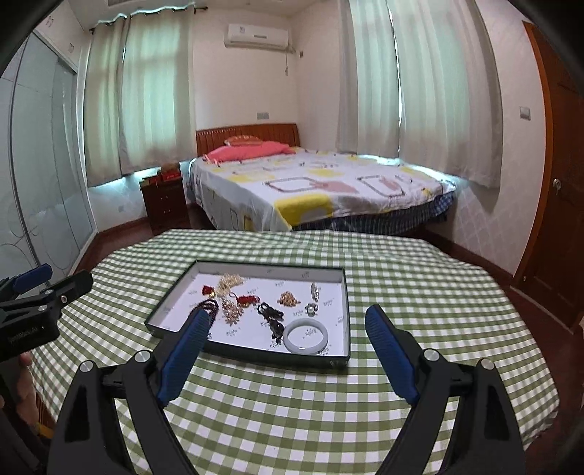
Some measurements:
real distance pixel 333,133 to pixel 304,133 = 0.57 metres
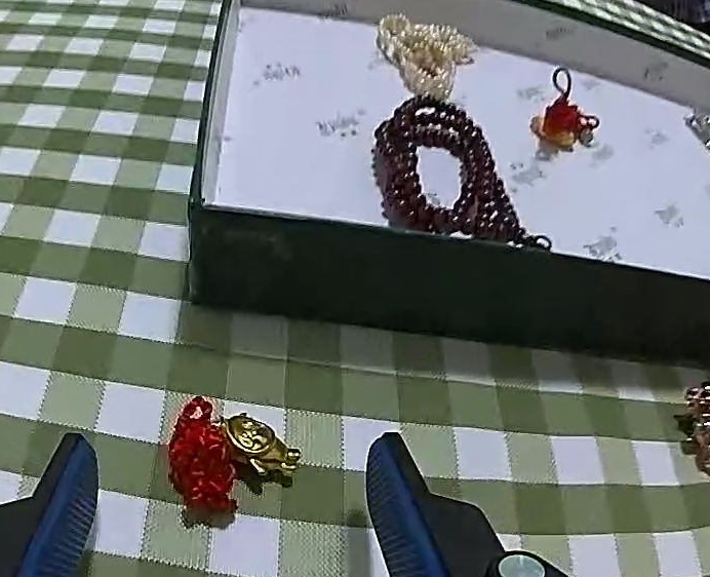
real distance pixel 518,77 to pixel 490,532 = 0.27 metres
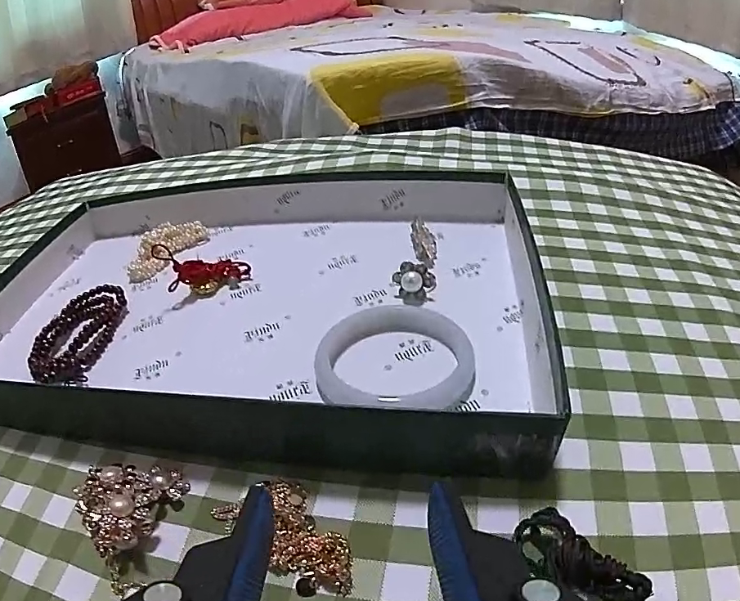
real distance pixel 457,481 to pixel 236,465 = 0.08 metres
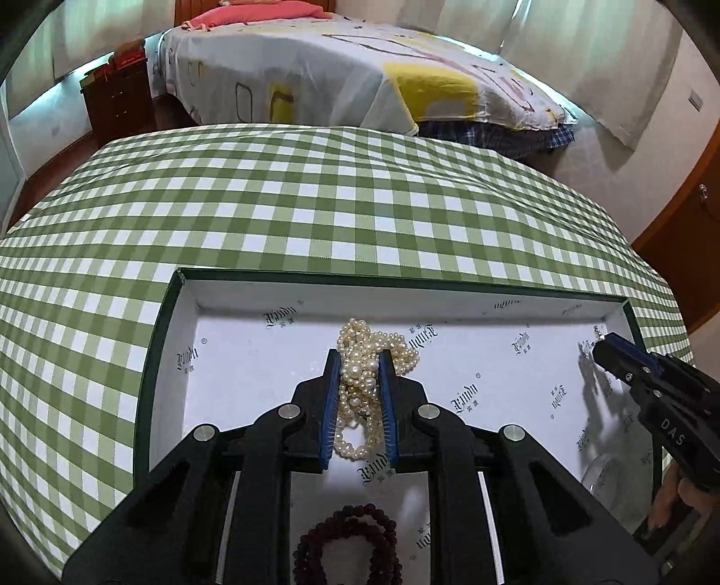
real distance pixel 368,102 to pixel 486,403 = 0.35 metres
